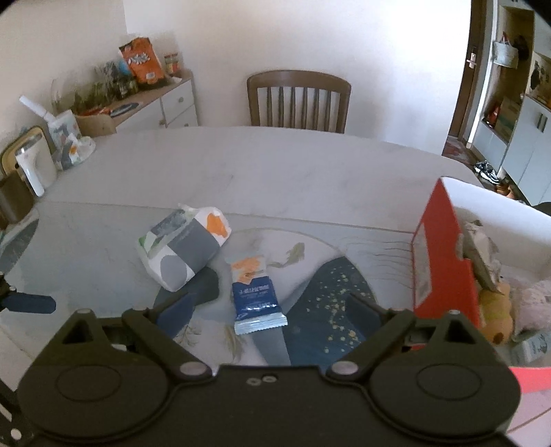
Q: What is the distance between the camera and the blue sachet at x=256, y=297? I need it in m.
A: 0.251 m
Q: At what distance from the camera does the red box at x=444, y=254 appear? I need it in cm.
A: 20.1 cm
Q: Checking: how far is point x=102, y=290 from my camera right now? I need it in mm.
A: 272 mm
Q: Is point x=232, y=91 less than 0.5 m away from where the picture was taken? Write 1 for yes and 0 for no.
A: 0
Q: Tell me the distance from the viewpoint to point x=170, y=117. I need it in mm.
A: 939 mm
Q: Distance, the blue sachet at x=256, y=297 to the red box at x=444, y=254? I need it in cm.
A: 18.9 cm
